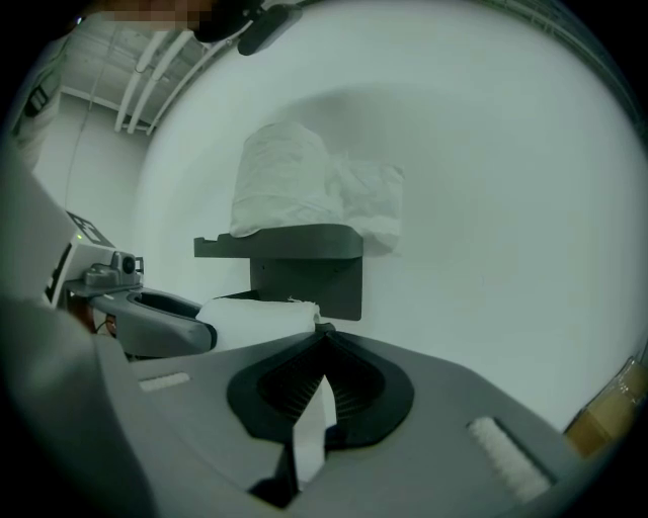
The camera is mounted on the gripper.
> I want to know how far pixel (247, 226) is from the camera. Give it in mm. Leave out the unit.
100
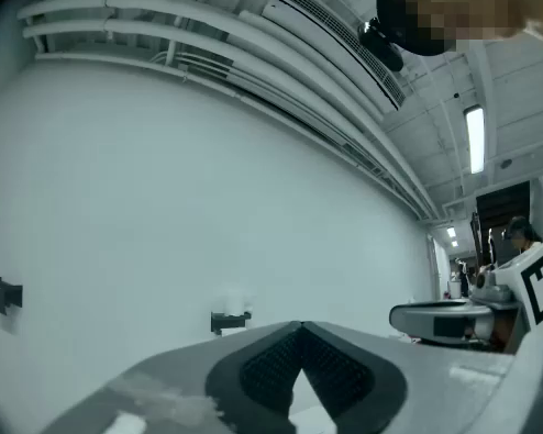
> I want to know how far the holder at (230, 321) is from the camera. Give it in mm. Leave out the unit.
709
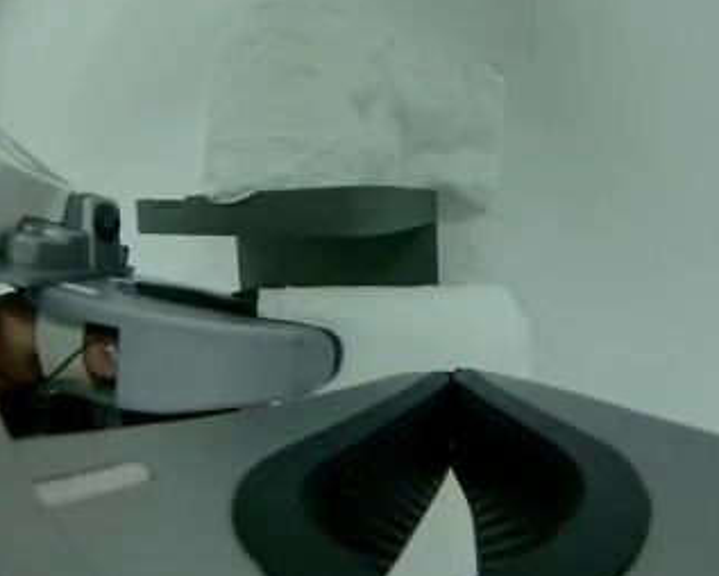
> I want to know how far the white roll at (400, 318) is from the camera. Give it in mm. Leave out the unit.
142
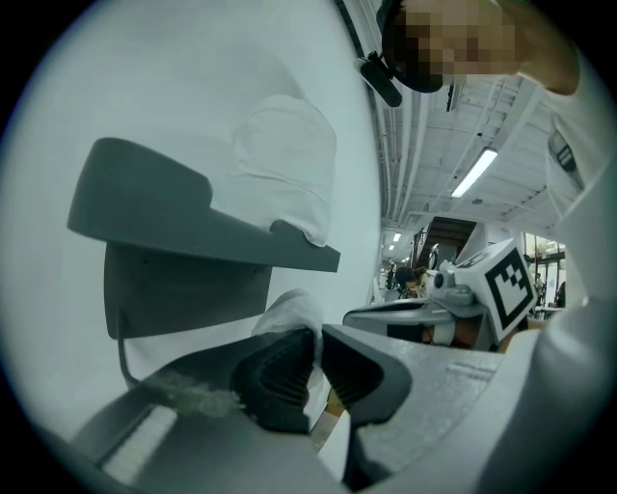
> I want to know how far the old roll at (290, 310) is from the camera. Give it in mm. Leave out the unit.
101
